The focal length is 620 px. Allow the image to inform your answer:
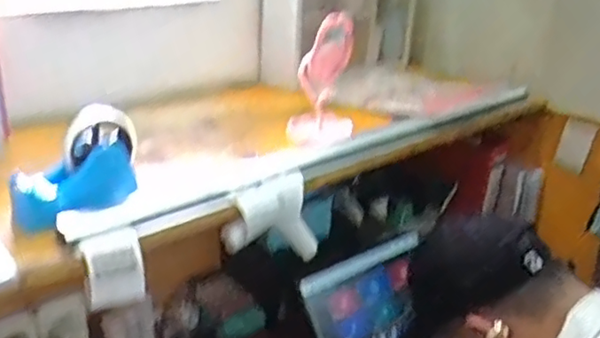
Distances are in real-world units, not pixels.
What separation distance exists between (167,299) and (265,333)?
19.8cm

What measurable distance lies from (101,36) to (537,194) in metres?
0.91

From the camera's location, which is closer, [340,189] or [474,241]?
[474,241]

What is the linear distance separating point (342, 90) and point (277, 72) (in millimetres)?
134

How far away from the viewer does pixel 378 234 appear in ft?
4.24

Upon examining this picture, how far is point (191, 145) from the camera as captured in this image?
914 millimetres

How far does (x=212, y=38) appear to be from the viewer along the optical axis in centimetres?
120.3

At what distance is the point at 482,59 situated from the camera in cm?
142.9

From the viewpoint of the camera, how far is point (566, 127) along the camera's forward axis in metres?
1.23

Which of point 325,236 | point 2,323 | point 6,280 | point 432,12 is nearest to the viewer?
point 6,280

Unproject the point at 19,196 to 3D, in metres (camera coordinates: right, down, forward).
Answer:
(-0.302, 0.030, 0.660)

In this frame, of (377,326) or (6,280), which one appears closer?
(6,280)

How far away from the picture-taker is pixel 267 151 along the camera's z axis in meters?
0.94

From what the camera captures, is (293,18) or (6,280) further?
(293,18)

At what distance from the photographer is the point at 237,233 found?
2.468ft

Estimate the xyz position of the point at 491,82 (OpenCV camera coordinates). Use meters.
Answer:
(0.448, -0.201, 1.455)

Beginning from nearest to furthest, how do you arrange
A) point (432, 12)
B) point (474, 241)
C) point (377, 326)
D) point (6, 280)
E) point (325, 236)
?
point (6, 280)
point (474, 241)
point (377, 326)
point (325, 236)
point (432, 12)

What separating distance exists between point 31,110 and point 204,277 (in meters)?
0.46

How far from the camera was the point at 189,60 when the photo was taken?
1.22 m

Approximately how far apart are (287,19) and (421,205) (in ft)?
1.49

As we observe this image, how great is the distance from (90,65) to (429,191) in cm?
71.6

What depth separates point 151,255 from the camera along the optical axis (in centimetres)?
118.2

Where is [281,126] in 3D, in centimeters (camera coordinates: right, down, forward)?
(-3.0, -6.8, 98.7)
